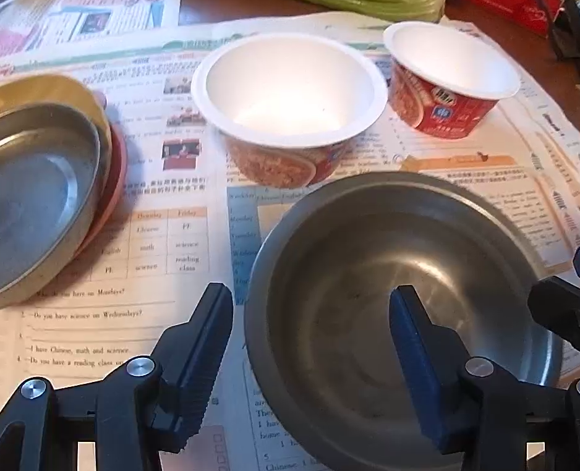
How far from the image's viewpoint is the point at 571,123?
297mm

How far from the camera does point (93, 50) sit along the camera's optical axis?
293mm

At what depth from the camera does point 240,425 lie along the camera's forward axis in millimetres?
156

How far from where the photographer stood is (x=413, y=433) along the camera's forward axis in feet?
0.465

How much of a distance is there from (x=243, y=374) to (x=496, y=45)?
43.4 centimetres

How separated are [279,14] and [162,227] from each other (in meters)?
0.266

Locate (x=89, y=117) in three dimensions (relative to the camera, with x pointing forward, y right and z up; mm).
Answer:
(204, -125, 69)

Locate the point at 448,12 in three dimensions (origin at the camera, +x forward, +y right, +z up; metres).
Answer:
(0.392, 0.199, 0.279)

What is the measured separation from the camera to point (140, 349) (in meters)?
0.170

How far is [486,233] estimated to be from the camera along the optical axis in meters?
0.169

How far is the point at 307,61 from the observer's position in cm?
23.1

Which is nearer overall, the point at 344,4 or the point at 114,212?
the point at 114,212

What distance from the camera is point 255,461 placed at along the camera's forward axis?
148 mm

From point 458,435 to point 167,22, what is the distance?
0.395 m

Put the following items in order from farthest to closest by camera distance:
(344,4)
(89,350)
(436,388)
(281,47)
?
(344,4) → (281,47) → (89,350) → (436,388)

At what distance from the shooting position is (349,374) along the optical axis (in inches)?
6.54

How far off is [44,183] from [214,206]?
10.5 cm

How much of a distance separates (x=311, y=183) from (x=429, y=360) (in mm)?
153

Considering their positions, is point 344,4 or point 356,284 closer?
point 356,284

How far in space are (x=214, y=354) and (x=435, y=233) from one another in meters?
0.127

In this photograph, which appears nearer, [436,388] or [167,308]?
[436,388]

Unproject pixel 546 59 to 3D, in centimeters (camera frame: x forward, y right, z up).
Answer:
(36.7, 32.7, 21.7)

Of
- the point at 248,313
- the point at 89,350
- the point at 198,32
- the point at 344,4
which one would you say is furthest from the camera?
the point at 344,4
